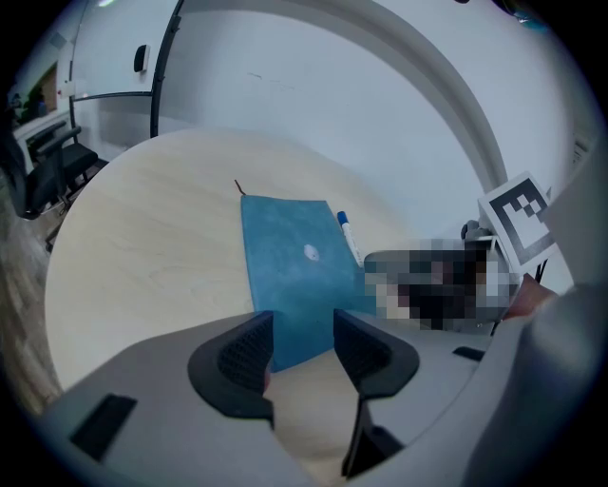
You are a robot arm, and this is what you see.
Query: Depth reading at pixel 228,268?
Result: Approx. 0.135 m
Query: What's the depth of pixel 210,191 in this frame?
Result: Approx. 0.193 m
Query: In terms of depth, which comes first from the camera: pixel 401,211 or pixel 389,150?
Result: Pixel 389,150
